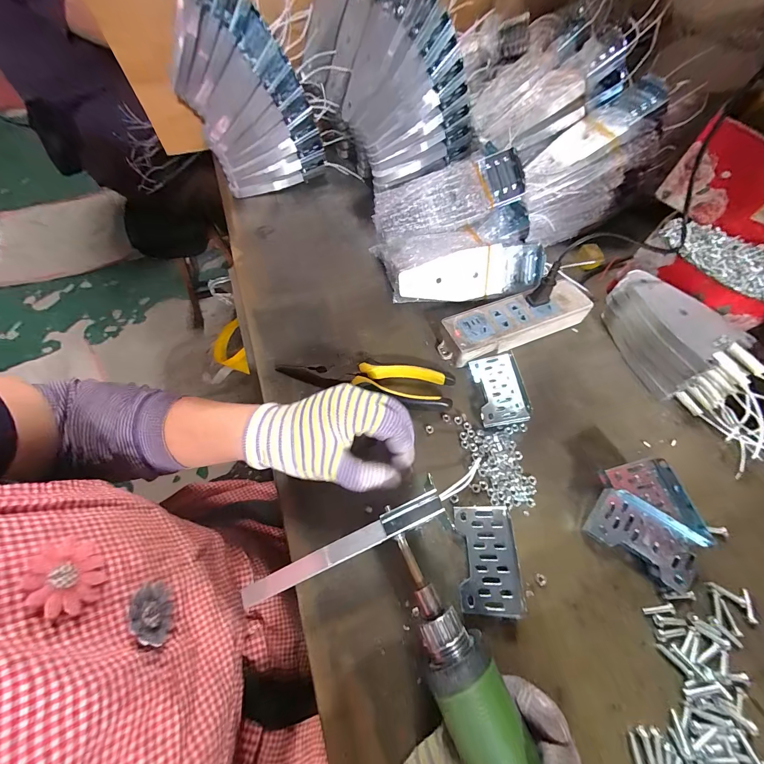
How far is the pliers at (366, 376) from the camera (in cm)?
35.2
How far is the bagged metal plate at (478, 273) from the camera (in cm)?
40.3
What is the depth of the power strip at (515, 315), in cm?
38.5
